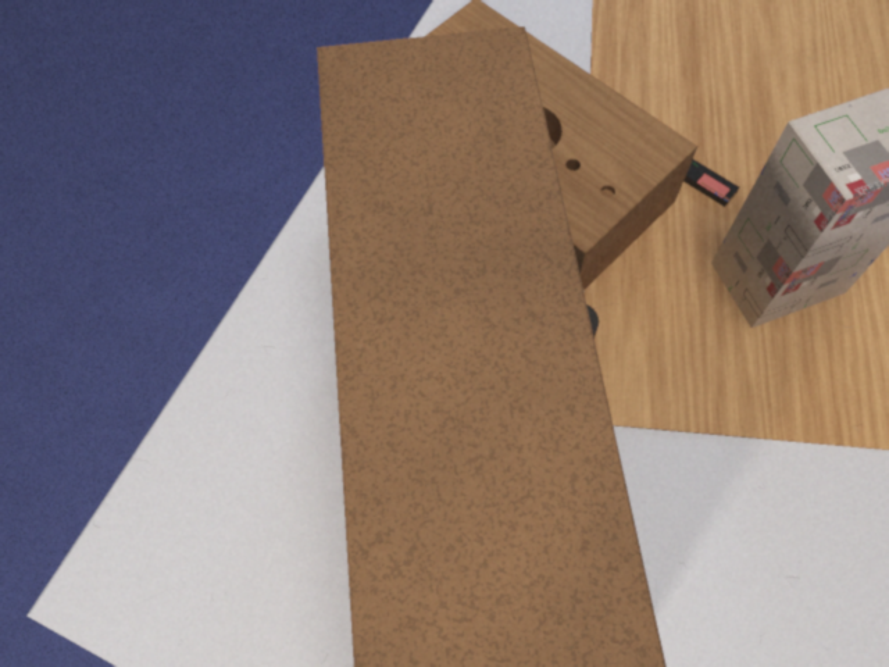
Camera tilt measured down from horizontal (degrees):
64
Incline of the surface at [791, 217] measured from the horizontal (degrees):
90
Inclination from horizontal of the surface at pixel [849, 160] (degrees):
0
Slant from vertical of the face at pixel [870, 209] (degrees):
0
